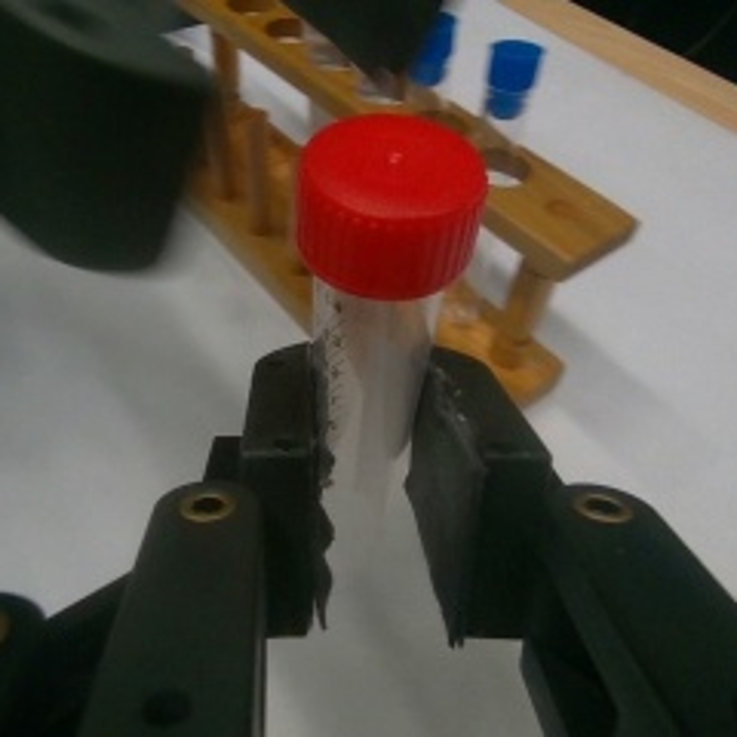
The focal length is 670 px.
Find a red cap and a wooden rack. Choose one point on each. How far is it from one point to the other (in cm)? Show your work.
Red cap: pixel (394, 170), depth ≈ 5.8 cm
Wooden rack: pixel (551, 216), depth ≈ 20.6 cm
Offset in the image plane ≈ 7.6 cm
Depth offset = 20.6 - 5.8 = 14.8 cm
Straight-line distance = √(offset in the image plane² + depth offset²) = √(7.6² + 14.8²) = 16.6 cm
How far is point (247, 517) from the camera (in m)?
0.068
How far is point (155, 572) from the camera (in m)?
0.060
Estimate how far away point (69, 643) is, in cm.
6.3
